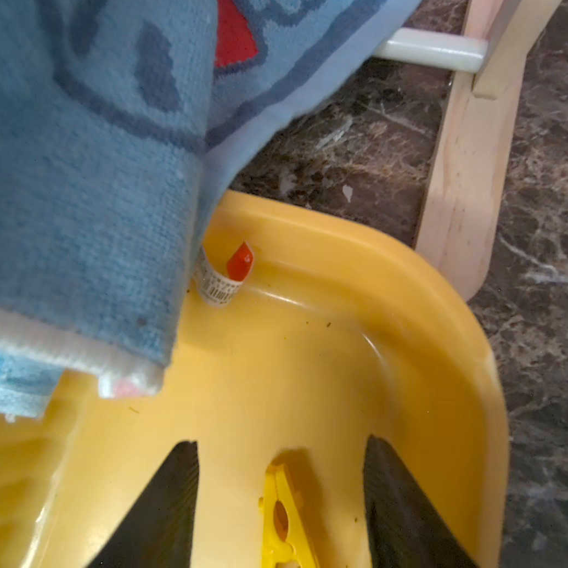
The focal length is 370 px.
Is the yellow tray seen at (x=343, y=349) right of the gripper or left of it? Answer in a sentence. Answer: With the gripper as reference, the yellow tray seen at (x=343, y=349) sits to the right.
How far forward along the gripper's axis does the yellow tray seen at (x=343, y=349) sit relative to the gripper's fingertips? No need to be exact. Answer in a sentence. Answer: The approach depth from the fingertips to the yellow tray seen at (x=343, y=349) is about 58 millimetres.
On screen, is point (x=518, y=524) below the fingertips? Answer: Yes.
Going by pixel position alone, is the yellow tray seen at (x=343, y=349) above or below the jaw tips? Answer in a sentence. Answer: The yellow tray seen at (x=343, y=349) appears above the jaw tips in the frame.
